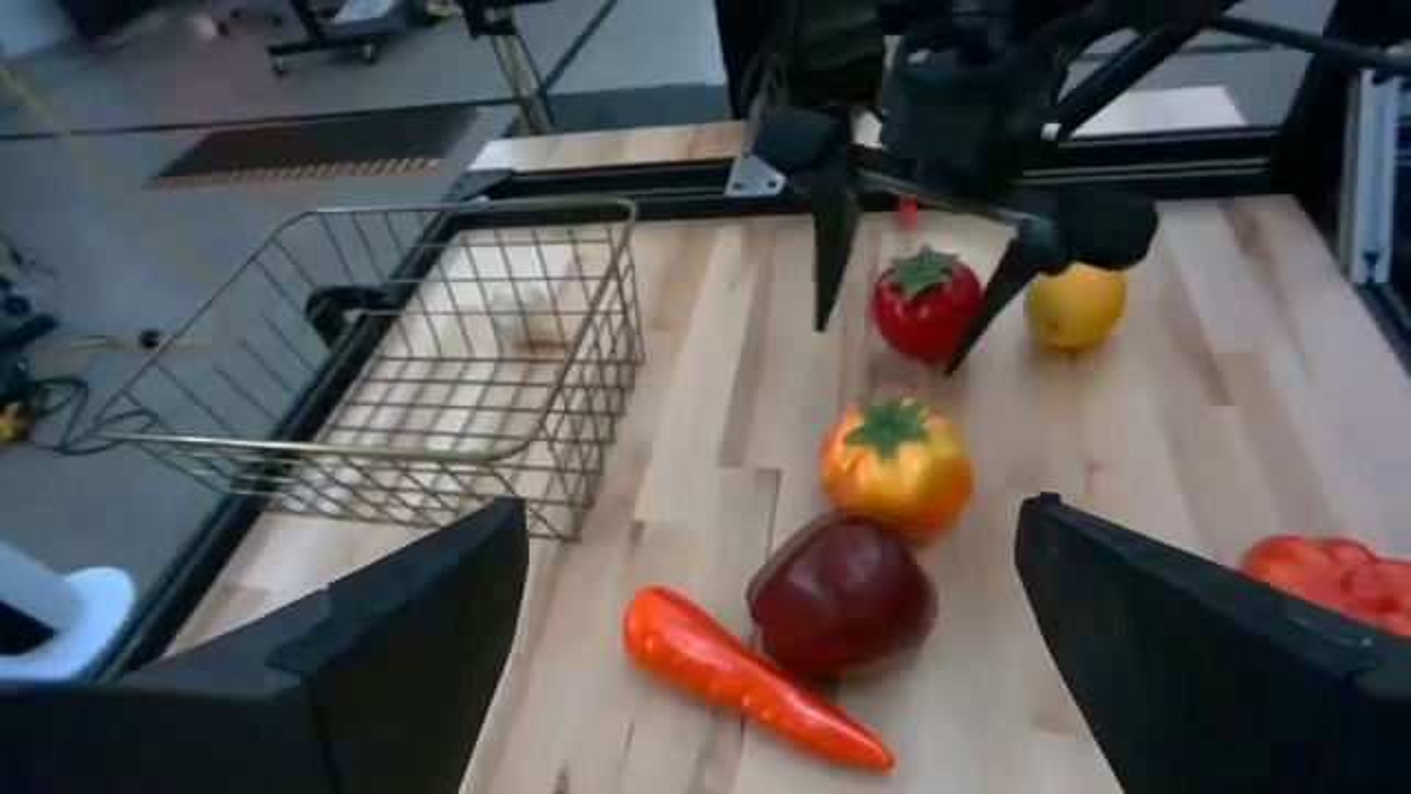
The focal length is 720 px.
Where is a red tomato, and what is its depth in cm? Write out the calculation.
Position in the image: (931, 303)
Endpoints: (893, 349), (950, 254)
Span in the image = sqrt((950 - 893)^2 + (349 - 254)^2) = 111 px
Actual span: about 7.0 cm
Depth = focal length * actual span / span in the image = 720 * 7.0 / 111 = 45.4 cm
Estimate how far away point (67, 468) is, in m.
1.918
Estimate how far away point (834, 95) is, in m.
0.541
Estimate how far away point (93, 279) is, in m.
2.635
